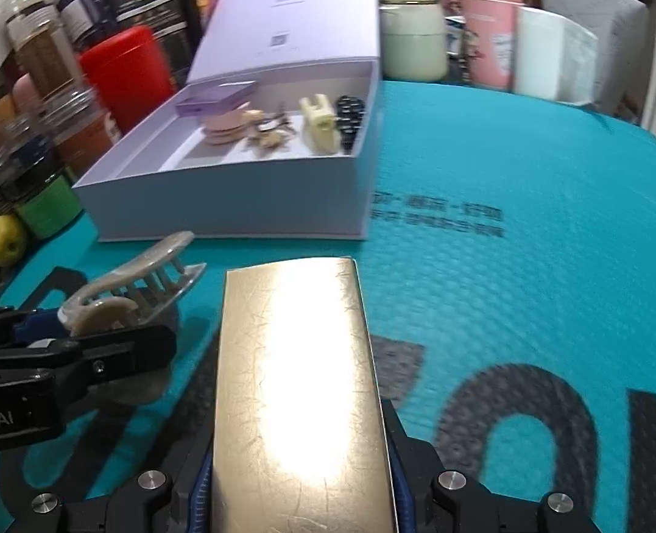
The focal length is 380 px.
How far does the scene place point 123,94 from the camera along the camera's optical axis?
352 mm

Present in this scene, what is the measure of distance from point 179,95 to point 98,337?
355 millimetres

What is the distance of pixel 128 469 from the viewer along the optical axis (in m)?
0.141

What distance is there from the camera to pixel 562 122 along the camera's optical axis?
0.327 meters

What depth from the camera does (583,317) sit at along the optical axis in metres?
0.172

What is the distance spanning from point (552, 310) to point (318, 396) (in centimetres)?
15.3

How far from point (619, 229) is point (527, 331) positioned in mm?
136

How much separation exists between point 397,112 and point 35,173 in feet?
1.192

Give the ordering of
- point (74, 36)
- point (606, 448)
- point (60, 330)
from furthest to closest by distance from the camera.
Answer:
point (74, 36) > point (60, 330) > point (606, 448)

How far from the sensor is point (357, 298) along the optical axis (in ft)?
0.376

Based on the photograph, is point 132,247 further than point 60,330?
Yes

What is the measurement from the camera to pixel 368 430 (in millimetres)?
87

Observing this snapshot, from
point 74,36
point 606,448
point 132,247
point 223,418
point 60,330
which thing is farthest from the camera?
point 74,36

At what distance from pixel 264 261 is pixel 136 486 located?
176mm

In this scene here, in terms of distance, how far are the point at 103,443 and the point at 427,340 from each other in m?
0.174

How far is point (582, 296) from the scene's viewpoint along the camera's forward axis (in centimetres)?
18.2

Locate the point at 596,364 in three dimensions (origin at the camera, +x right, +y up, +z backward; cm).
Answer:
(13.9, -4.5, -15.2)

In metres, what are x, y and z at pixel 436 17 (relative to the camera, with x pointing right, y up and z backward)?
(0.139, 0.316, -0.383)

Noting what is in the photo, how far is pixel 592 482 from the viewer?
11.3cm

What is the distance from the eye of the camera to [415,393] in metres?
0.158

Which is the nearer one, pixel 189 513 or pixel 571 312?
pixel 189 513

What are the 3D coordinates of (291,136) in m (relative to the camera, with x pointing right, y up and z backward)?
(-0.034, 0.127, -0.349)
